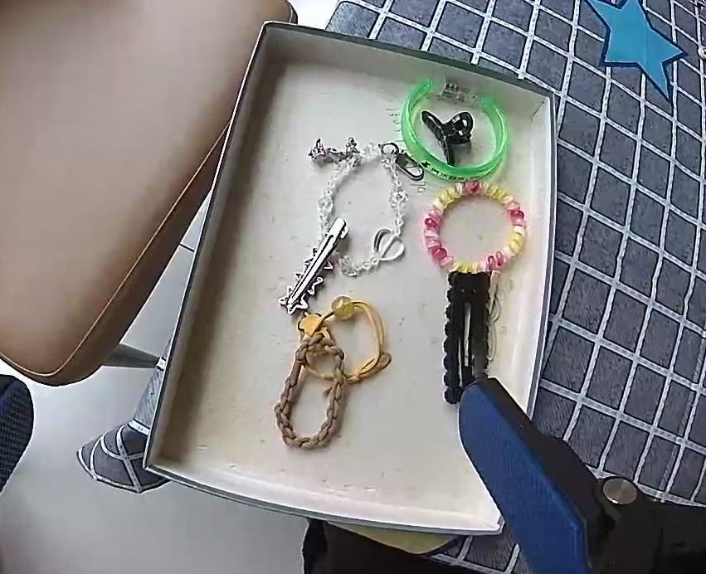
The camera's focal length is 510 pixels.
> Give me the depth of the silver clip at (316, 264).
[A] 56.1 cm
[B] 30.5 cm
[B]
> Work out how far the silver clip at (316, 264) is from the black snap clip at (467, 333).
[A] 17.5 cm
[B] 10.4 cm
[B]
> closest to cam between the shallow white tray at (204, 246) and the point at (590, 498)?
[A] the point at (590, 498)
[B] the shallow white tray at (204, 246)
[A]
